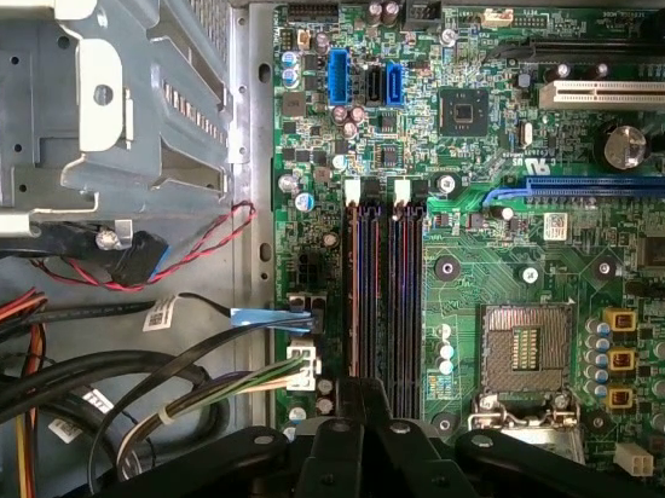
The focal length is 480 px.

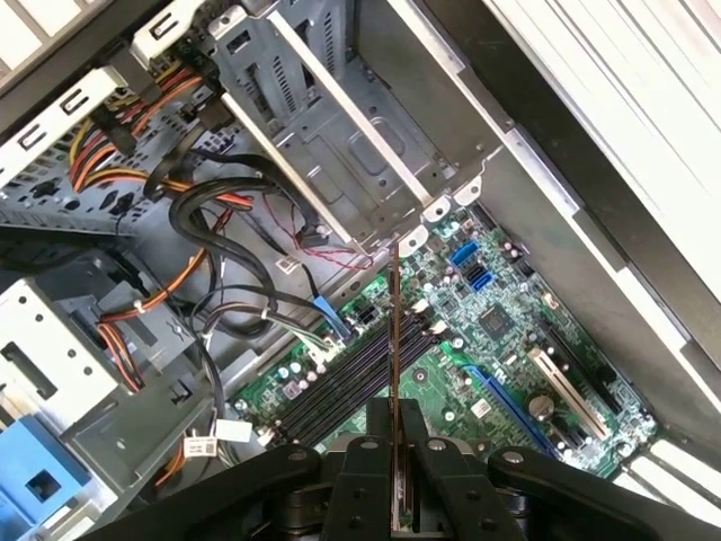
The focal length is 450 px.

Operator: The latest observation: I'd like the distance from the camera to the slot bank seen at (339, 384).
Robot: 0.337m
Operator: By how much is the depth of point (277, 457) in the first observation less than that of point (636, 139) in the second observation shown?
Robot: 0.257m
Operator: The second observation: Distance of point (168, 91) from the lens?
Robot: 0.193m
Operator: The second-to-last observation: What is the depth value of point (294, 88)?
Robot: 0.215m
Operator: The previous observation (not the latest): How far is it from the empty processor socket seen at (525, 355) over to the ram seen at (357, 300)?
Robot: 0.087m
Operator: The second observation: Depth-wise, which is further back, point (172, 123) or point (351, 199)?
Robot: point (351, 199)
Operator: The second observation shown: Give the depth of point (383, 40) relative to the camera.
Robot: 0.260m
